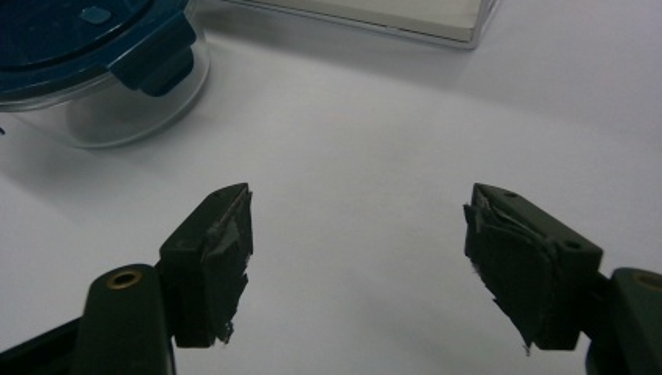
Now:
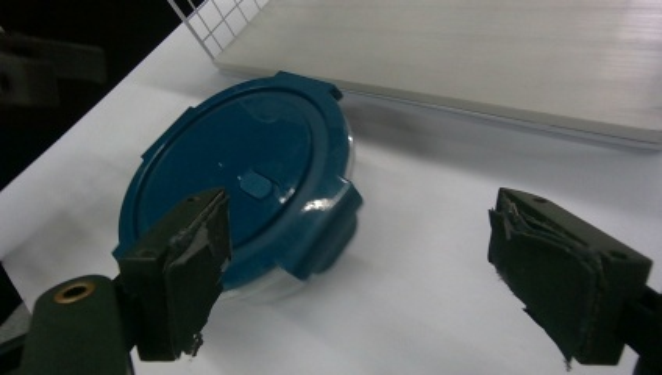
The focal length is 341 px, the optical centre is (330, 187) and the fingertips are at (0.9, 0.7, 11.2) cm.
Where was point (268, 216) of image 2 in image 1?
[102, 35]
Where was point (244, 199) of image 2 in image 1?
[83, 25]
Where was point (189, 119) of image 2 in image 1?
out of view
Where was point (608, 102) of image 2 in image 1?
[437, 9]
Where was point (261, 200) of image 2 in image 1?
[98, 26]
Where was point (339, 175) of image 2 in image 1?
[175, 7]
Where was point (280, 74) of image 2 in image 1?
out of view
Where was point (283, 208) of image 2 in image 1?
[118, 31]
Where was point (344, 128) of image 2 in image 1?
out of view
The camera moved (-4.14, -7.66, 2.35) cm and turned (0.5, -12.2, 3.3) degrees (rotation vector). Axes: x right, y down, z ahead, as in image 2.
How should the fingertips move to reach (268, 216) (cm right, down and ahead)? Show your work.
In image 1: (102, 35)
Lens distortion: small
With the camera's turn undone = (102, 35) rotated by (-0.5, 12.2, -3.3) degrees = (189, 65)
Disparity in y = 65 - 216 = -151 px
Pixels from centre = 65 - 187 = -122 px
Depth = (focal length × move down - pixels from centre × move ahead) / disparity = (341 × (-7.66) - (-122) × 2.35) / (-151) = (-2612.06 - (-286.7)) / (-151) = -2325.36 / (-151) = 15.4 cm
Right of the camera = (x - centre x) × depth / focal length = (268 - 330) × 15.4 / 341 = -2.8 cm
Down from the camera = (y - centre y) × depth / focal length = (216 - 187) × 15.4 / 341 = 1.3 cm
Offset = (right, down, depth) - fingertips = (-2.8, 1.3, 15.4) - (0.9, 0.7, 11.2) = (-3.7, 0.6, 4.2) cm
Would the fingertips close on that exact spot? no
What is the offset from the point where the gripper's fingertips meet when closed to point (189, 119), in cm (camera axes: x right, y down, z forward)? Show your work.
In image 1: out of view, so can't triangulate
Estimated depth ≈ 23.0 cm
Right of the camera = (x - centre x) × depth / focal length = (189 - 330) × 23.0 / 341 = -9.5 cm
Down from the camera = (y - centre y) × depth / focal length = (119 - 187) × 23.0 / 341 = -4.6 cm
Offset = (right, down, depth) - fingertips = (-9.5, -4.6, 23.0) - (0.9, 0.7, 11.2) = (-10.4, -5.3, 11.8) cm
Would the fingertips close on that exact spot? no
